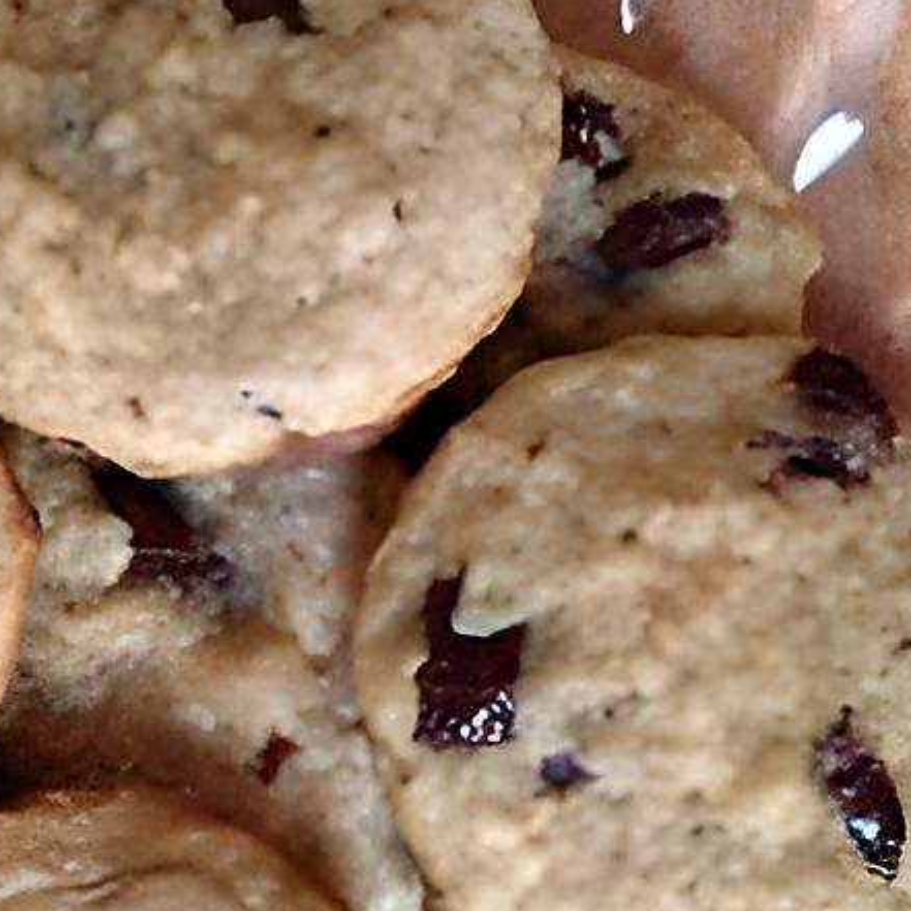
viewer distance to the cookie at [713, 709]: 331mm
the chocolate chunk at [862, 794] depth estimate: 333mm
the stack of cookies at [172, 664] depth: 351mm
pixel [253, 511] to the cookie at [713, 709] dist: 53mm
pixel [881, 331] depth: 367mm
